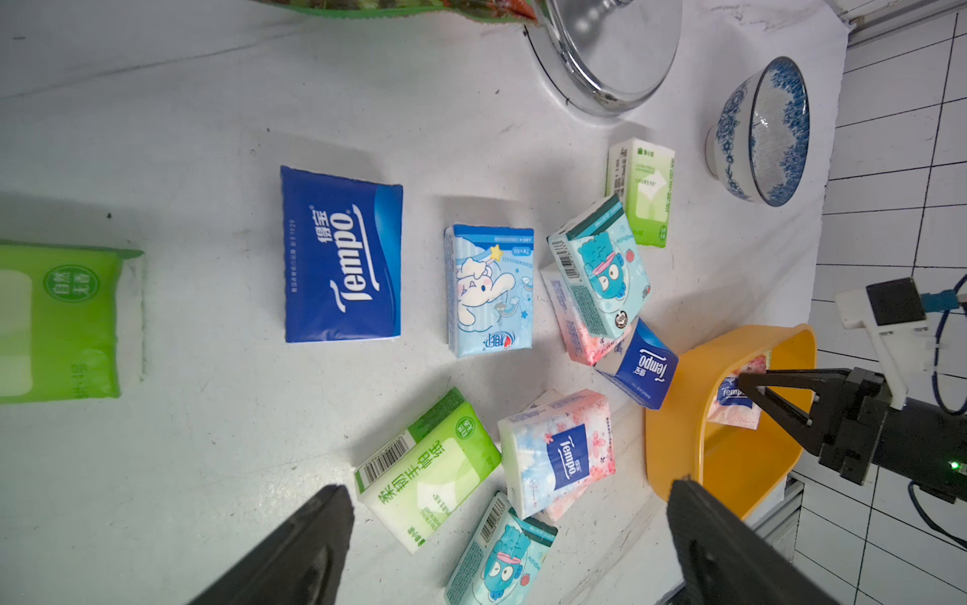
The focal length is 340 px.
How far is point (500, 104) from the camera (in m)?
0.221
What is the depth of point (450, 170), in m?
0.208
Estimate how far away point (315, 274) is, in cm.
15.4
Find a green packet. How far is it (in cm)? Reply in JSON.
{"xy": [428, 469], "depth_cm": 19.3}
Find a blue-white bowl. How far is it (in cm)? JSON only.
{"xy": [770, 145], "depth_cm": 33.9}
